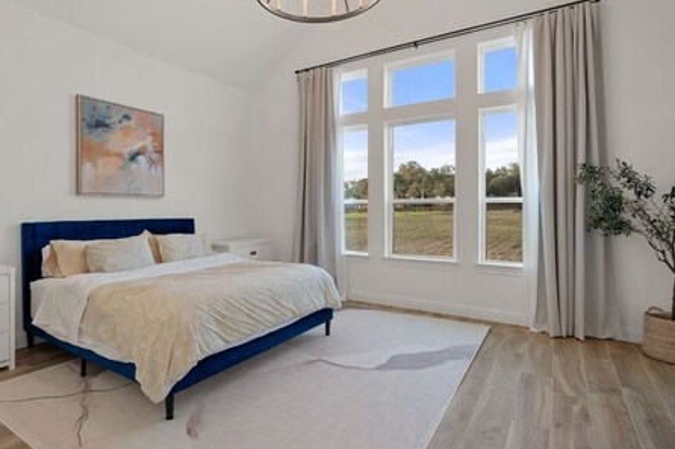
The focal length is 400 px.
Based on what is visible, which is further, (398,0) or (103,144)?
(398,0)

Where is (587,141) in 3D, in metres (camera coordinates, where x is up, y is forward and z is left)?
(0.75, 3.78, -2.20)

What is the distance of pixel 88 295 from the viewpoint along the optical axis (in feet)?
8.50

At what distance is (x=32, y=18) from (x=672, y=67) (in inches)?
217

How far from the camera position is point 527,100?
402cm

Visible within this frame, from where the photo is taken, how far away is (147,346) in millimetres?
2191

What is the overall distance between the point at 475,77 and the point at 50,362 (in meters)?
4.78

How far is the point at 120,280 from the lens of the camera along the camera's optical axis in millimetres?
2833

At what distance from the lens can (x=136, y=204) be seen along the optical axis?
419cm

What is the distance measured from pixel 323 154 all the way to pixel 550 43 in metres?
2.58

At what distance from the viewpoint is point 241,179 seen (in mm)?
5645

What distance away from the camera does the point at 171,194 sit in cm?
458

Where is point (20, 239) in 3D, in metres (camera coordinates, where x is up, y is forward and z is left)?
(-0.13, 3.18, 2.76)

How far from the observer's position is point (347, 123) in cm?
511

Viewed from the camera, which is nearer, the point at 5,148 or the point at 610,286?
the point at 5,148

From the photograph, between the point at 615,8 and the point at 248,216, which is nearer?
the point at 615,8

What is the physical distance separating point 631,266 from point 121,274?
4.38 m

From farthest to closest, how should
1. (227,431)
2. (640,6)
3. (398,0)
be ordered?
1. (398,0)
2. (640,6)
3. (227,431)

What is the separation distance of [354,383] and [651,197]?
300 centimetres

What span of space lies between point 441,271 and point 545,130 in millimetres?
1762

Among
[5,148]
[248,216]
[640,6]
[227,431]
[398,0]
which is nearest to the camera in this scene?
[227,431]

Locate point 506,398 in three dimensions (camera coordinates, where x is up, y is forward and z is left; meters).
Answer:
(-1.08, 2.66, -1.03)

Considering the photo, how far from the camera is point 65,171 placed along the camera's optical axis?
3498mm
